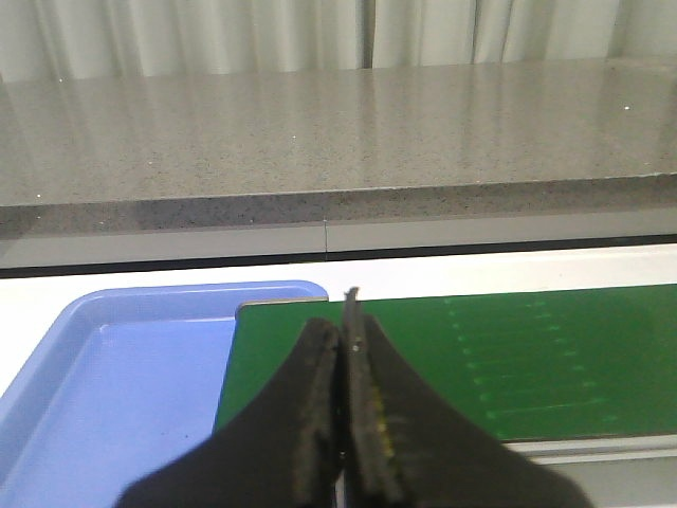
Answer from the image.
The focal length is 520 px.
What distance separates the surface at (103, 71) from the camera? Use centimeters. 107.5 centimeters.
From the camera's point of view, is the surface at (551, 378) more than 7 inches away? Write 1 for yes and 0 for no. 1
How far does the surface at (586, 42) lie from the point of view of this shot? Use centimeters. 107.9 centimeters.
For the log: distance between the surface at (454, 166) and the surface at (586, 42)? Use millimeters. 649 millimeters.
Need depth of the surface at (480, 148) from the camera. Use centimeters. 68.8 centimeters.
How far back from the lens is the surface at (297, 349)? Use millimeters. 95 millimeters.
